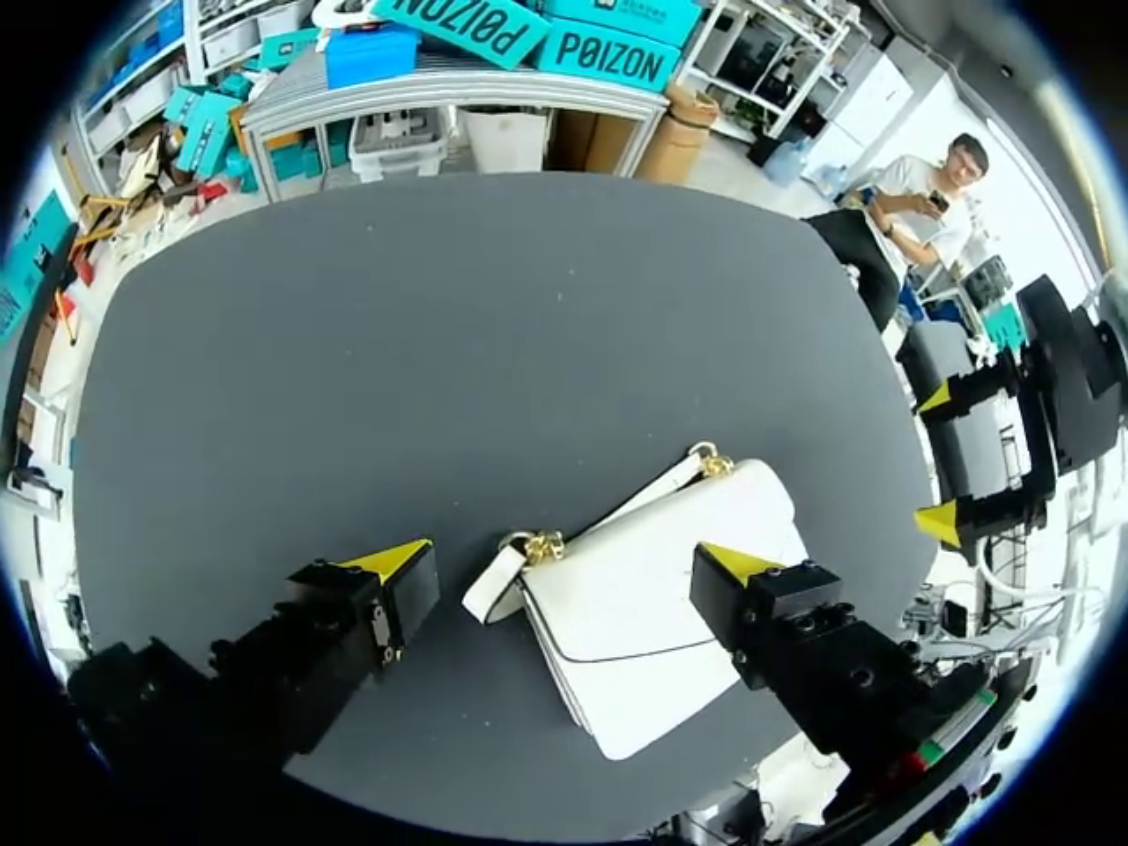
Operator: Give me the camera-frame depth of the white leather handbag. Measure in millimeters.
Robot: 176 mm.
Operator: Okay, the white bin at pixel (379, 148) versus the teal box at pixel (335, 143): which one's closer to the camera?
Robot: The white bin.
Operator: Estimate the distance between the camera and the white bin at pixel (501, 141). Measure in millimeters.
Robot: 969 mm.
